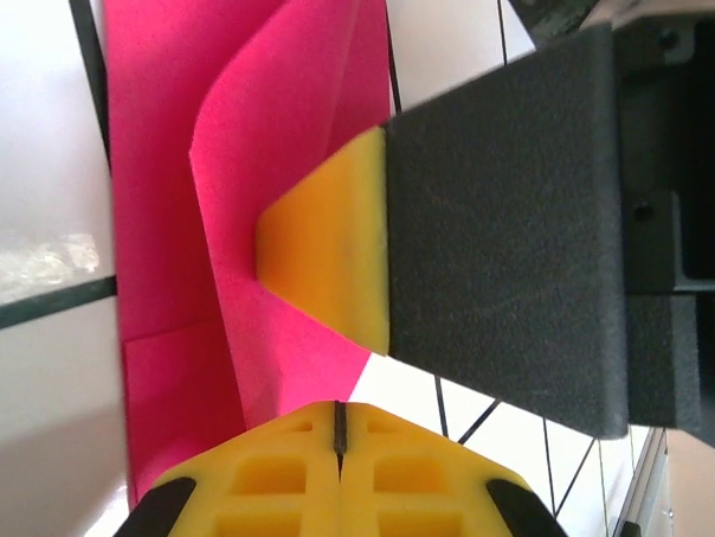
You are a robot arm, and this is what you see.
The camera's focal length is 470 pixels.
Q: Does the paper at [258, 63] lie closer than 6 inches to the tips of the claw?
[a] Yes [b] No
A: [a] Yes
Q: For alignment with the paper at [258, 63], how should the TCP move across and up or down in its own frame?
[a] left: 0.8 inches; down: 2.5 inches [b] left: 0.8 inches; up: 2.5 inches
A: [b] left: 0.8 inches; up: 2.5 inches
